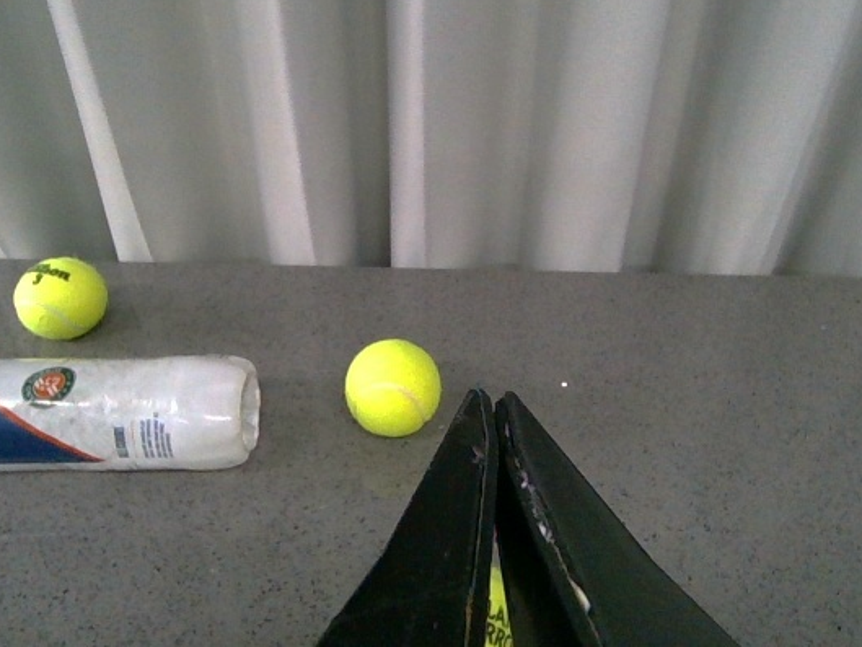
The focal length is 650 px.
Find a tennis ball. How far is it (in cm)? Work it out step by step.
Position in the image: (393, 385)
Opposite edges: (393, 339), (393, 435)
Span in the image = 435 − 339 = 96 px
True span ≈ 6.6 cm
Distance = focal length × true span / span in the image = 650 × 6.6 / 96 = 44.7 cm
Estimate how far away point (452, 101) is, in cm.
56.2
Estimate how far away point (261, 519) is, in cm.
40.3
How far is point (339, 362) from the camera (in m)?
0.535
